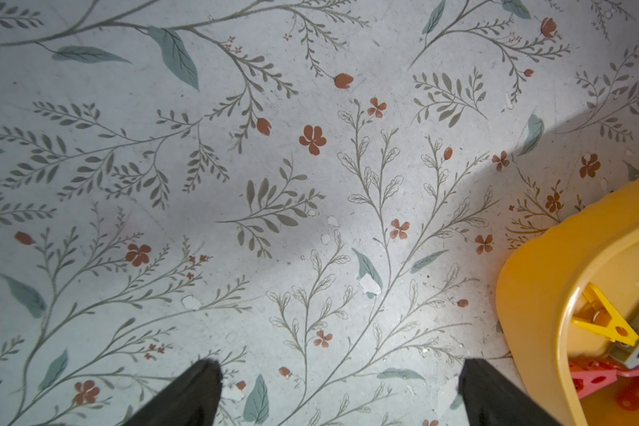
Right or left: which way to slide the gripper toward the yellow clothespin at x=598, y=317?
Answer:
I'm going with right.
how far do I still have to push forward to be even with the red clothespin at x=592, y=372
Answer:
2 inches or so.
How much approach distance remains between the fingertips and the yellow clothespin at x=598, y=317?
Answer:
3 inches or so.
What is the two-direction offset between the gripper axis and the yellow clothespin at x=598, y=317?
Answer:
It's 7 inches to the right and 2 inches down in the gripper's frame.
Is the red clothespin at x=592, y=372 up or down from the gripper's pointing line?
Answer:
In the tool frame, the vertical direction toward the red clothespin at x=592, y=372 is down.
